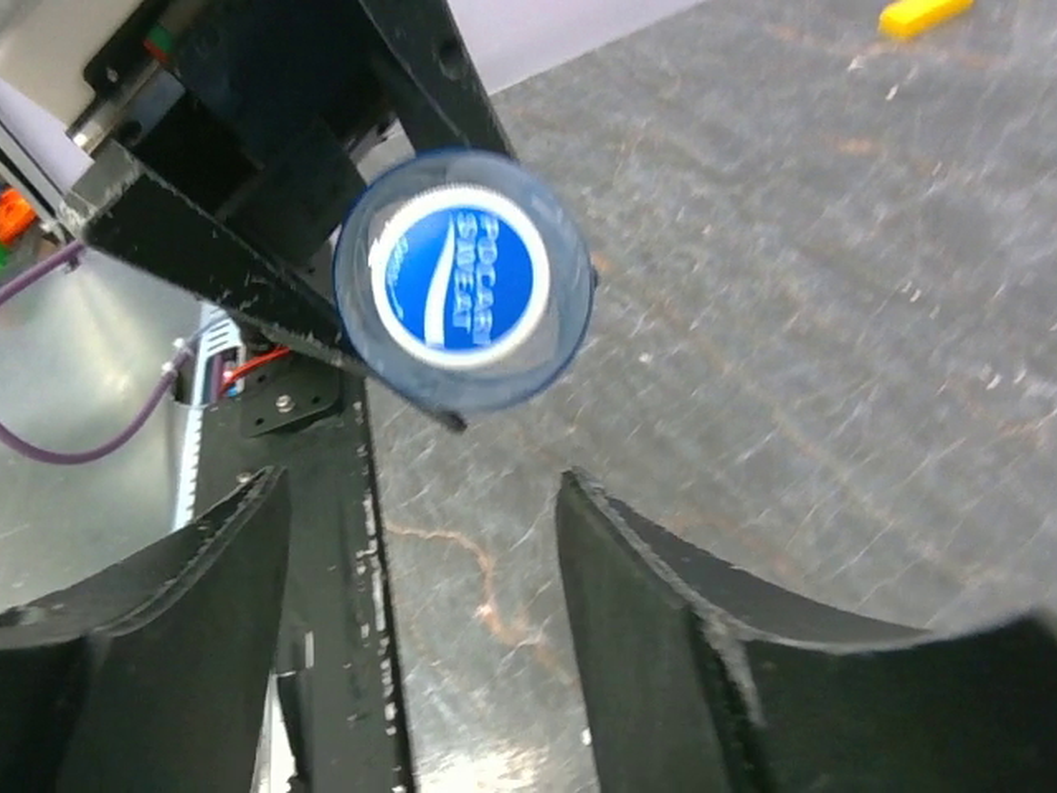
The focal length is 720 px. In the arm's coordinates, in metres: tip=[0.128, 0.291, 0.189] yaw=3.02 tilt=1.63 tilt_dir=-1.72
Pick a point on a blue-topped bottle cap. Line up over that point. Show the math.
Blue-topped bottle cap: pixel (461, 271)
Where the gripper would land: (591, 744)
Gap right in the picture ≈ 0.022 m (measured parallel to the ground, though from here the point appears left of the landing spot)
Gap up in the picture ≈ 0.010 m
Picture right, in the arm's axes = (cos(yaw), sin(yaw)) = (cos(3.02), sin(3.02)) = (-0.993, 0.121)
Picture up, in the arm's axes = (-sin(yaw), cos(yaw)) = (-0.121, -0.993)
Move = gap right × picture right + gap up × picture up = 0.022 × (-0.993, 0.121) + 0.010 × (-0.121, -0.993) = (-0.023, -0.007) m
Goal = tip + move = (0.128, 0.291) + (-0.023, -0.007) = (0.105, 0.284) m
Length of the move = √((-0.023)² + (-0.007)²) = 0.024 m
Lined up before moving (within 0.02 m)? 0.024 ≥ 0.02, so no
